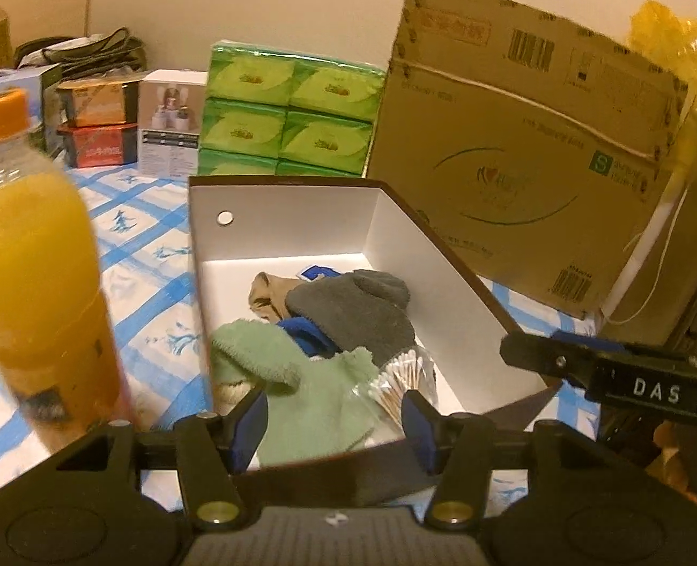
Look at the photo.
- the large cardboard carton seen at <524, 143> distance from lens (cm): 46.6
- the light green sock seen at <294, 374>/the blue sock seen at <310, 336> farther from lens: blue sock
- nearer the camera, the open box seen at <283, 218> or the grey sock seen at <358, 304>: grey sock
- camera distance difference the tan sock seen at <269, 293> vs the orange juice bottle seen at <31, 261> (cm): 28.6
- distance from camera to point <305, 181> (cm): 46.4
- distance from camera to point <122, 403> (cm): 22.6
- closest to lens, point <317, 471> or point <623, 385>: point <623, 385>
- spatial distance the tan sock seen at <269, 293> to the large cardboard carton seen at <524, 143> (cm): 37.2
